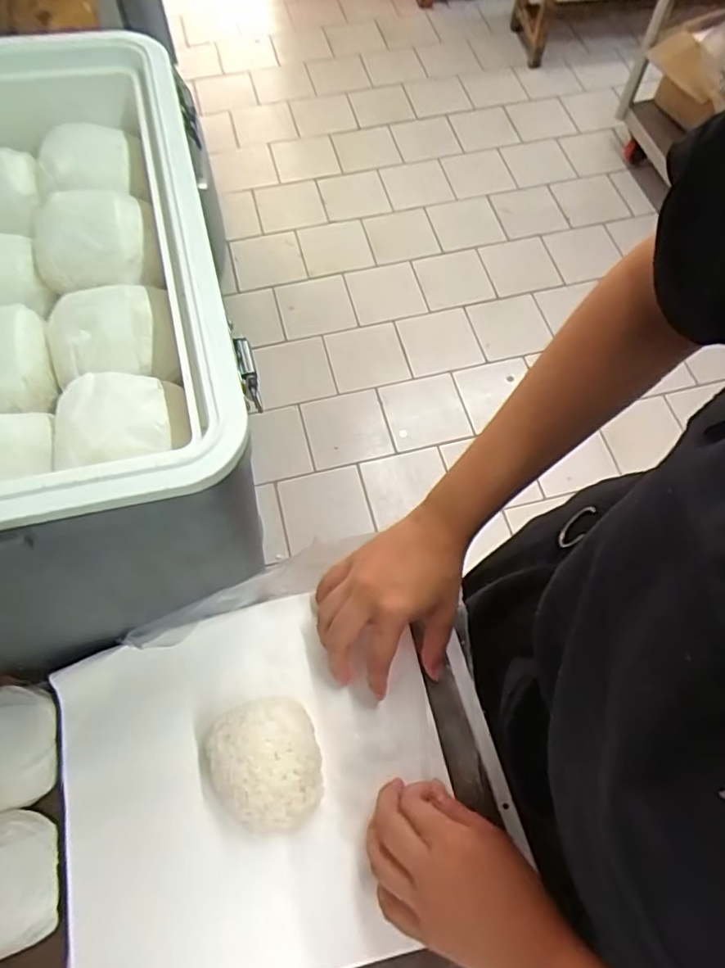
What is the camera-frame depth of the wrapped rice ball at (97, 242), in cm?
38.4
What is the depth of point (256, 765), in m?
0.400
